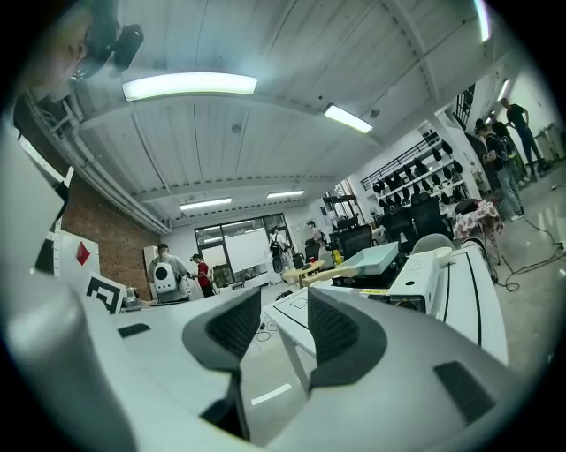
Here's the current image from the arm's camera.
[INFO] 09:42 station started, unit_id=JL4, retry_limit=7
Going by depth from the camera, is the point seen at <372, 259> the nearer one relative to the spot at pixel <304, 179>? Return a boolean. true
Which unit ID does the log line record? JL4
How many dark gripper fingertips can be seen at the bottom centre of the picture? There are two dark gripper fingertips.
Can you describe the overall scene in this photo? This is a fisheye view of a busy indoor workspace with a white ceiling, bright light panels and a brick wall on the left. Several people are standing around the room, and there are tables, chairs and shelves holding rows of dark items. Pale gripper parts with dark fingertips fill the foreground.
